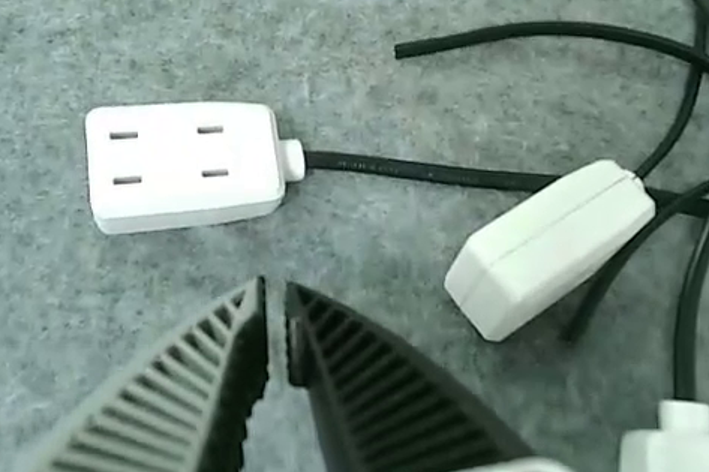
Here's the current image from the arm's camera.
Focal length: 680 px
[request] Suppose I mirror this picture across its vertical axis. Would the white plug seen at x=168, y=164 then appear on the right or left?
[reply] right
[request] If you stood opposite the camera facing the lens, which side is the white plug on, left or right?
[reply] right
